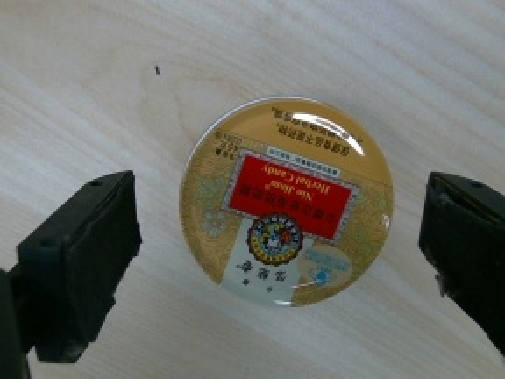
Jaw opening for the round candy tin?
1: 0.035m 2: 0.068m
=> 2
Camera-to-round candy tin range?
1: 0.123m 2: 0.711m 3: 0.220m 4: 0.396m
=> 1
